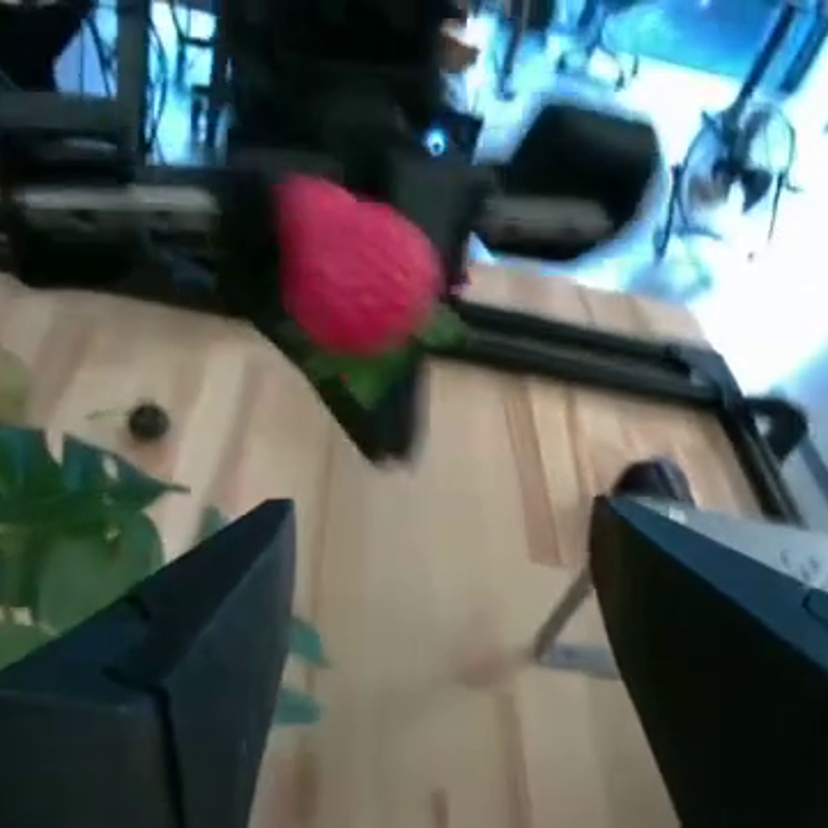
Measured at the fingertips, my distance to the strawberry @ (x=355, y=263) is 7 cm.
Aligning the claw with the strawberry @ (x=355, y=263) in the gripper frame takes 2 cm to the left and 3 cm up.
